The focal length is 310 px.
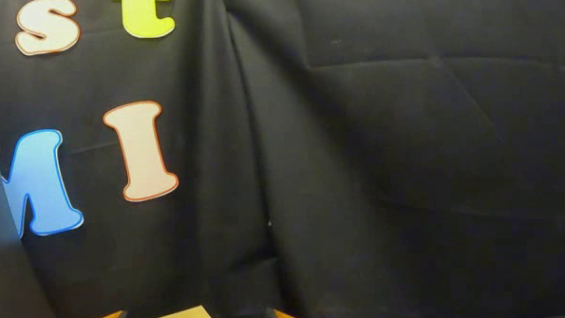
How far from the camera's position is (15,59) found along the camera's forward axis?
53.2 centimetres

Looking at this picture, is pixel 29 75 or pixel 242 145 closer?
pixel 29 75

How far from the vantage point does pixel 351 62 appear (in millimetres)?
734

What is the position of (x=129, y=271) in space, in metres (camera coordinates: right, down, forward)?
(-0.425, 0.365, 0.734)

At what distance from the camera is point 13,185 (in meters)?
0.528

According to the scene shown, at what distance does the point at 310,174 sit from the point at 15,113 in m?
0.806

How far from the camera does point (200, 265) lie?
0.882 metres

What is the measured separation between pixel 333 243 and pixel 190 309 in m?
0.487

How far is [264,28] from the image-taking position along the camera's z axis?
2.790 feet

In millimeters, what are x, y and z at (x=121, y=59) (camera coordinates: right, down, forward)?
(-439, -345, 749)

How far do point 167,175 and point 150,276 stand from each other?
1.157ft

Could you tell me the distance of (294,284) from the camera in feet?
2.829

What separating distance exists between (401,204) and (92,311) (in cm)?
92.2

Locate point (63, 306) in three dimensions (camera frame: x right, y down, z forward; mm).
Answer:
(-598, 476, 599)

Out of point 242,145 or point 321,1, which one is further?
point 242,145

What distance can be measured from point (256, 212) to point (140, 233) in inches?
13.96

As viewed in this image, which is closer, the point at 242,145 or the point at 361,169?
the point at 361,169

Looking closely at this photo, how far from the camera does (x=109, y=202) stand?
27.91 inches

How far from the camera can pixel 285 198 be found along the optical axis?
86.9 cm

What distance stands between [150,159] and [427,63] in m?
0.784

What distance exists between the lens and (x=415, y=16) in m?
0.628
